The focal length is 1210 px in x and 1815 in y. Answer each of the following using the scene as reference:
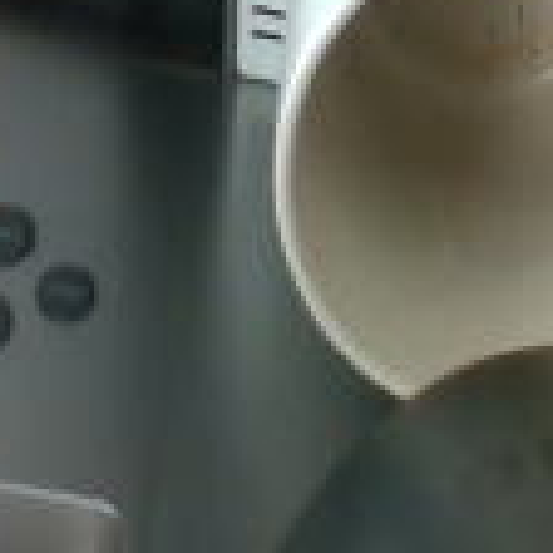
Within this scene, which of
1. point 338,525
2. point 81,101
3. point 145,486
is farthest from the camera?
point 81,101

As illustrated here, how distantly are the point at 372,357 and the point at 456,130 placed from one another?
6.6cm

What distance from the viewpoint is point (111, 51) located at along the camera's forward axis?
36.8 centimetres

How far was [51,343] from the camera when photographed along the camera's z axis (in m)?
0.30

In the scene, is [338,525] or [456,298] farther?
[456,298]

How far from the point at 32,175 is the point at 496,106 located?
0.13 metres

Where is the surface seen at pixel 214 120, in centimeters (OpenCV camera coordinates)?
(-1.8, -3.0, 35.4)

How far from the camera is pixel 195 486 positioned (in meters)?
0.28

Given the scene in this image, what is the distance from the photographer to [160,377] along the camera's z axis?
0.30 metres

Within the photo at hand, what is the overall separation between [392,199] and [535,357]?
155mm

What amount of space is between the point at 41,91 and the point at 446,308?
130 mm

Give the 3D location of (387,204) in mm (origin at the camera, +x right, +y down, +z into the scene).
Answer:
(29, -12, 310)

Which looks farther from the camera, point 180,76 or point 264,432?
point 180,76

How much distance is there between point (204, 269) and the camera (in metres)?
0.32

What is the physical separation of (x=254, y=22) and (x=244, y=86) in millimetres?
15

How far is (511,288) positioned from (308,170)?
0.06 m

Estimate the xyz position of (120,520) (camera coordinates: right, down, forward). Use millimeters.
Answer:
(-35, 37, 280)

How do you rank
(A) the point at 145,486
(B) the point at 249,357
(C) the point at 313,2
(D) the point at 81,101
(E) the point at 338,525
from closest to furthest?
(E) the point at 338,525 < (C) the point at 313,2 < (A) the point at 145,486 < (B) the point at 249,357 < (D) the point at 81,101

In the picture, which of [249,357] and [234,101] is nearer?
[249,357]

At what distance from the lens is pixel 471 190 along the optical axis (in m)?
0.32

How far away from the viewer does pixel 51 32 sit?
1.217 feet

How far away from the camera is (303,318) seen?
1.027ft

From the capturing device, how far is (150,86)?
36.1 centimetres
